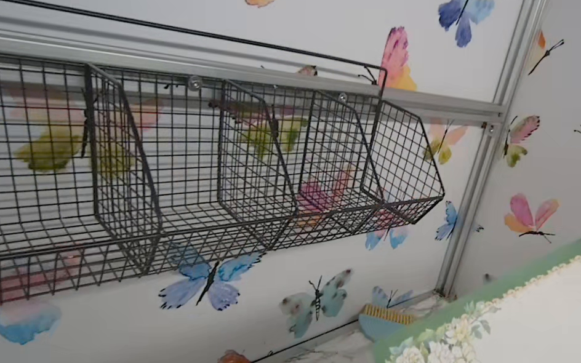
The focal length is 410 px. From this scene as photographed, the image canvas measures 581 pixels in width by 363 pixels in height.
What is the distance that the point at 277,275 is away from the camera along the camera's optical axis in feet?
2.026

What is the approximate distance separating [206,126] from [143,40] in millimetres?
91

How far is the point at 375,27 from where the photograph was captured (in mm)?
563

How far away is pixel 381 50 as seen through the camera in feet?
1.904

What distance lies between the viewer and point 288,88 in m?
0.501

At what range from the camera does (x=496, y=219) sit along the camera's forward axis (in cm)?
81.2

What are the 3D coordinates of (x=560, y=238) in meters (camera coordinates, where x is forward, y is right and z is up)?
(0.700, 0.520, -0.100)

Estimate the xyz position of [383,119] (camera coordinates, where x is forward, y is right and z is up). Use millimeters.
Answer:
(609, 141, 85)

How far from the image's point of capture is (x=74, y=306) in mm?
466

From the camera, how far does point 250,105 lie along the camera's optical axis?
488mm

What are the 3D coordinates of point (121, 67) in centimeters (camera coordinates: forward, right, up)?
(40.3, -13.3, 8.6)

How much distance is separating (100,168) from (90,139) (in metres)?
0.025

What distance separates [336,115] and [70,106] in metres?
0.284

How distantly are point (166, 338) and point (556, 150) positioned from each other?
70.7cm

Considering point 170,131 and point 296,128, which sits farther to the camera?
point 296,128

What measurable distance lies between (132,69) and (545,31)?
694 mm

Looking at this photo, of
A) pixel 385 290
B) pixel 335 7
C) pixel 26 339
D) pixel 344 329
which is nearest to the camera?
pixel 26 339

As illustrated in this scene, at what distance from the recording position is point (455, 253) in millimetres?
882

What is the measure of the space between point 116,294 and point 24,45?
0.779ft

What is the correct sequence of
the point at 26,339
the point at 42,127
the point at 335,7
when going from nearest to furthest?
the point at 42,127
the point at 26,339
the point at 335,7

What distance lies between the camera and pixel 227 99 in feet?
1.547

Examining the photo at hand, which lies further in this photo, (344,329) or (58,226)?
(344,329)

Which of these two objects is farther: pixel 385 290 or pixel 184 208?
pixel 385 290
